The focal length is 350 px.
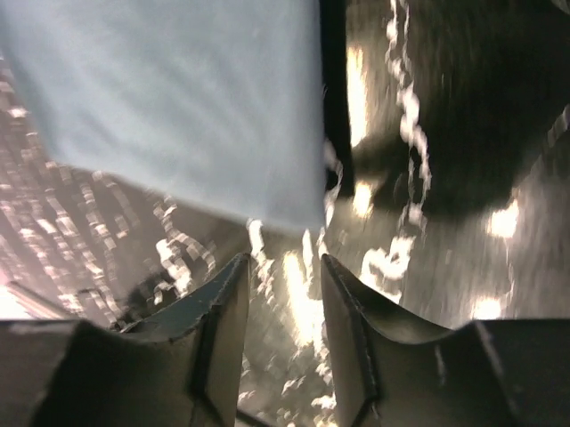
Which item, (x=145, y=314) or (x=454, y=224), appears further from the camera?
(x=145, y=314)

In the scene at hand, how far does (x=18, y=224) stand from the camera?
447 mm

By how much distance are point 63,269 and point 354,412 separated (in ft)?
1.556

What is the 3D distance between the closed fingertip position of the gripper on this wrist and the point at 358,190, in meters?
0.046

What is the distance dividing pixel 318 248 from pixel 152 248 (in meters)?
0.162

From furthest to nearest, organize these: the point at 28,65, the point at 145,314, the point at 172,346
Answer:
the point at 145,314 → the point at 28,65 → the point at 172,346

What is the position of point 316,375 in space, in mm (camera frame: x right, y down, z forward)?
(21, 116, 254)

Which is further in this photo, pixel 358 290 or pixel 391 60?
pixel 391 60

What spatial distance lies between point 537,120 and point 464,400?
0.107 m

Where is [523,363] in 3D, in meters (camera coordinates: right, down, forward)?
(0.022, 0.013, 0.032)

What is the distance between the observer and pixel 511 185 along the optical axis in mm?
123

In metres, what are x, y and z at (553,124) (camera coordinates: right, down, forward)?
(0.083, -0.029, 0.107)

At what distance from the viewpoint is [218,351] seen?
0.084m

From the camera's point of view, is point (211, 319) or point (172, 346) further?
point (211, 319)

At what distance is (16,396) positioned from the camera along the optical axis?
0.099 feet

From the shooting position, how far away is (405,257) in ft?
0.529

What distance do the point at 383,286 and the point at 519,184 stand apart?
8.0 centimetres

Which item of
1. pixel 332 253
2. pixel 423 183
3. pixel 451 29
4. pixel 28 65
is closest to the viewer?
pixel 451 29

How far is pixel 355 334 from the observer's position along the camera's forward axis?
0.249 ft

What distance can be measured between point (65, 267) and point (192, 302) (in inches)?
16.82

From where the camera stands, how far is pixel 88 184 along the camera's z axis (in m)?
0.289

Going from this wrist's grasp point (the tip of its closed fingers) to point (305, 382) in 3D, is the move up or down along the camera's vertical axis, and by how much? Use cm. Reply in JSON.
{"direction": "down", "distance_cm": 10.9}

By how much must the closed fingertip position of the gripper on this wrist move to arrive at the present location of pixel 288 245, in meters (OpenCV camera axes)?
(0.002, -0.003, 0.050)

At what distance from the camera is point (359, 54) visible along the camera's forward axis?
12.7 centimetres

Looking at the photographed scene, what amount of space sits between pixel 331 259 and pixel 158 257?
197 millimetres

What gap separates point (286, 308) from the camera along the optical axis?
0.758ft

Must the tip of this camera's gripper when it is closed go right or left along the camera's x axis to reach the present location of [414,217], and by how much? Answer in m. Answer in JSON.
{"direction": "right", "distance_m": 0.056}
